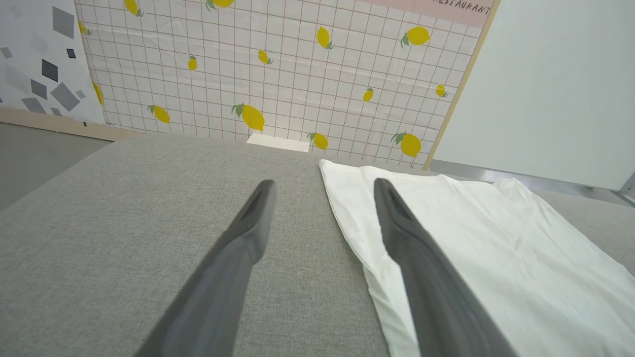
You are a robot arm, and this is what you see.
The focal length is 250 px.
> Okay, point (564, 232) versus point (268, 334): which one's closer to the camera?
point (268, 334)
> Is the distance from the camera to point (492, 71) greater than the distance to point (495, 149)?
nope
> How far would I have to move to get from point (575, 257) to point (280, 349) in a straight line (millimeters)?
359
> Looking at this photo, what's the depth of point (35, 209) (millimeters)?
235
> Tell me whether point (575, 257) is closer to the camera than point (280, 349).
nope
